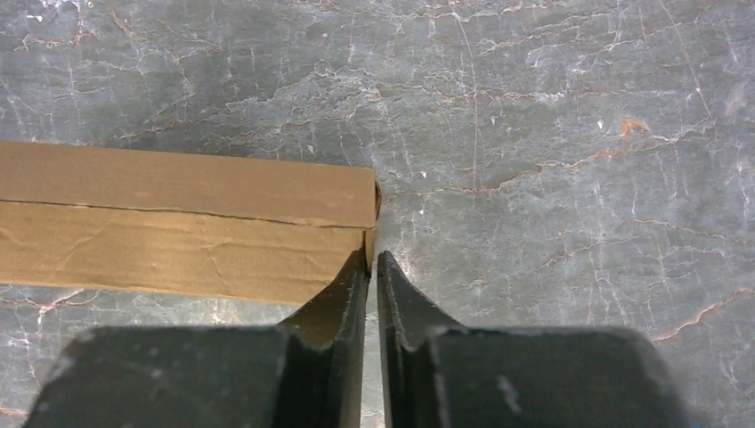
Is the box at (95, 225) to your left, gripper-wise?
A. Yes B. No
A
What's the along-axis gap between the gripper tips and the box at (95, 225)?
7 millimetres
